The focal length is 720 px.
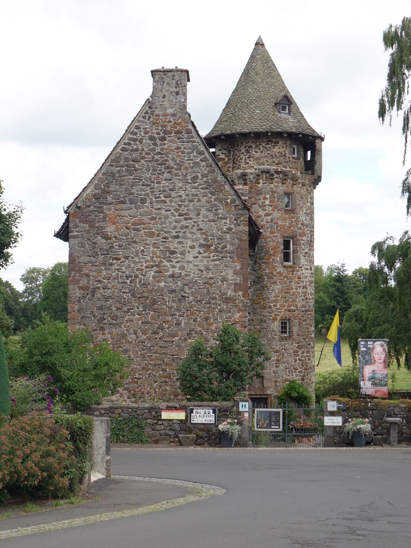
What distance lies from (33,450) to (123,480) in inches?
139

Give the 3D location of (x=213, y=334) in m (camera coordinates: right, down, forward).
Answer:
(0.29, 2.19, 26.33)

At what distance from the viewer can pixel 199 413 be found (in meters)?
21.6

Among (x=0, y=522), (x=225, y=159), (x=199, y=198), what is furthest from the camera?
(x=225, y=159)

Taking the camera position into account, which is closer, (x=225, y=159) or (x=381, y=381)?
(x=381, y=381)

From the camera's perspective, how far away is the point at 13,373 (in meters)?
21.3

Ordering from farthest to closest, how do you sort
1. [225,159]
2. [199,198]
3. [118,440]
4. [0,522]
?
[225,159] → [199,198] → [118,440] → [0,522]

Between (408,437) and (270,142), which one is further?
(270,142)

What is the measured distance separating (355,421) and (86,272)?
10937mm

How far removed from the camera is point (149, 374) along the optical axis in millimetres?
26141

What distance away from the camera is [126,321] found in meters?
26.2

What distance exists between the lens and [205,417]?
2164 centimetres

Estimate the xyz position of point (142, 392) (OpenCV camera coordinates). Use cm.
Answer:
(-226, 426, 2592)

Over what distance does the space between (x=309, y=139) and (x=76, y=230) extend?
1163 cm

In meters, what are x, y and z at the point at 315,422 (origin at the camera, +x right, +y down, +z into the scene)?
(3.61, 4.89, 23.70)

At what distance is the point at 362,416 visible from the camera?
22.1 metres

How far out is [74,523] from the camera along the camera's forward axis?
10.4m

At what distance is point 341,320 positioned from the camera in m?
78.9

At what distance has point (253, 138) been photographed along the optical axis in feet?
102

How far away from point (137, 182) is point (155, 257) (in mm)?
2834

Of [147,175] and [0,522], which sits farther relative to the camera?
[147,175]

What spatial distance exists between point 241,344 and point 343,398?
13.3ft

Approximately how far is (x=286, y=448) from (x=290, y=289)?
10.5 m
